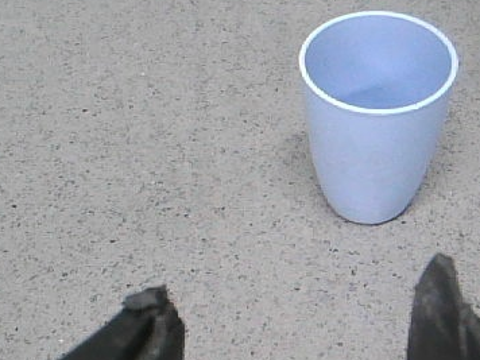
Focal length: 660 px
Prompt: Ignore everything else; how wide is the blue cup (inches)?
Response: About 2.7 inches

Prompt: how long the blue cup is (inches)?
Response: About 4.6 inches

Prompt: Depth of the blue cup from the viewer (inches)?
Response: About 14.6 inches

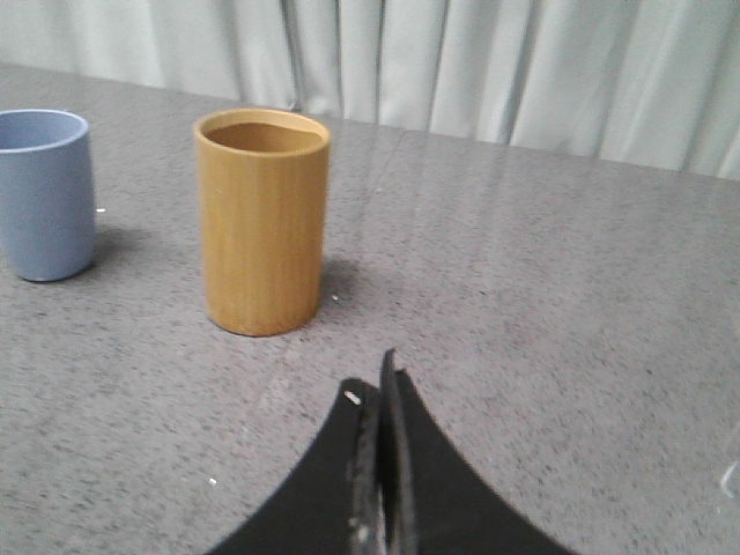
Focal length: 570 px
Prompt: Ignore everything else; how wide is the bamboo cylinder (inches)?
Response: About 2.9 inches

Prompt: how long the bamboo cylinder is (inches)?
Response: About 5.9 inches

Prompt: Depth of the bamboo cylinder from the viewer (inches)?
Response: About 12.3 inches

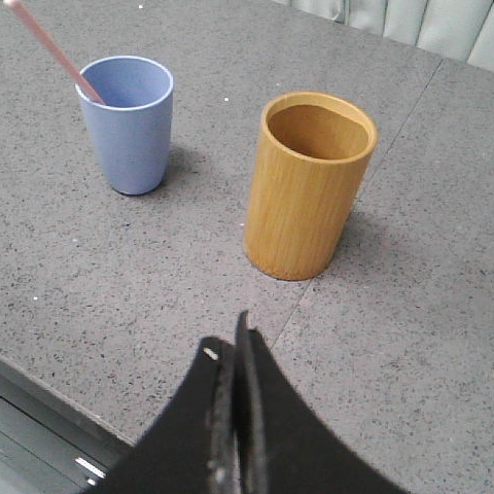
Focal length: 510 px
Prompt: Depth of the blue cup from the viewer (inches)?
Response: About 15.9 inches

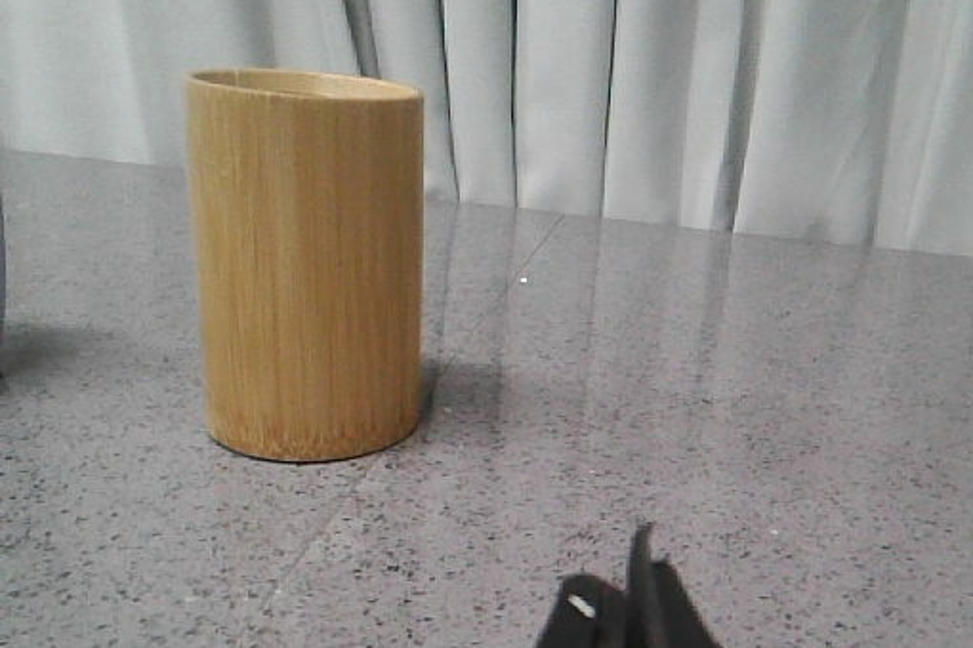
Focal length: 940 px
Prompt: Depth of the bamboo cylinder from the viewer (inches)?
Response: About 12.0 inches

